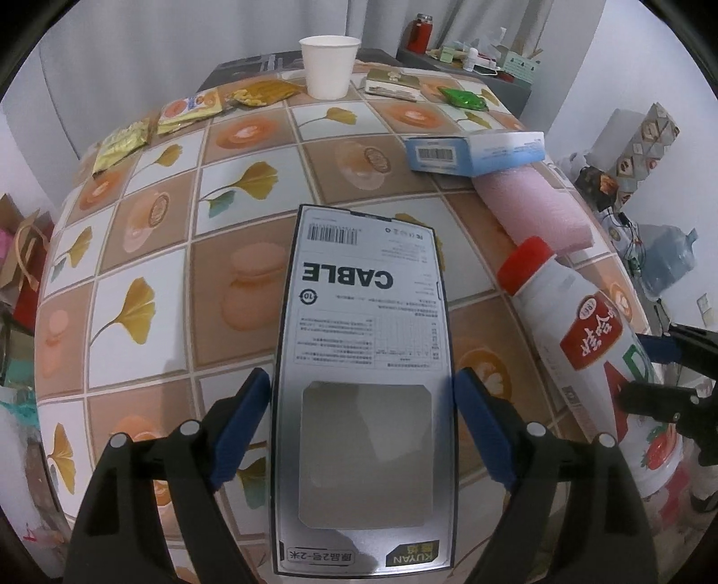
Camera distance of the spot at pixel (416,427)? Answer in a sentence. The range from the camera to the spot at pixel (416,427) is 0.10 m.
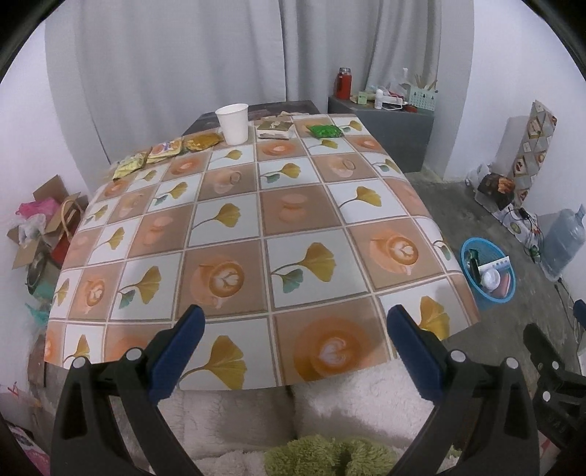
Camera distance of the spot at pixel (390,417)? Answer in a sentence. The range from the camera to the spot at pixel (390,417) is 0.15 m.
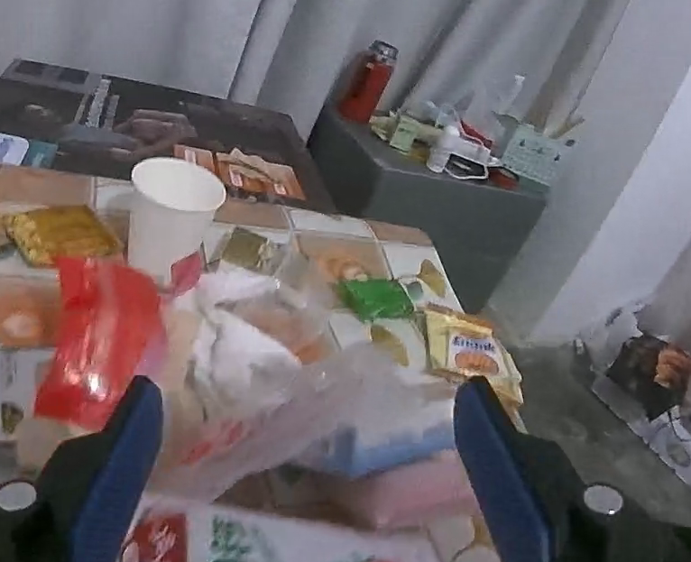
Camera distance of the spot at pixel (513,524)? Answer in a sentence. The range from the camera to the spot at pixel (513,524) is 0.08 m.
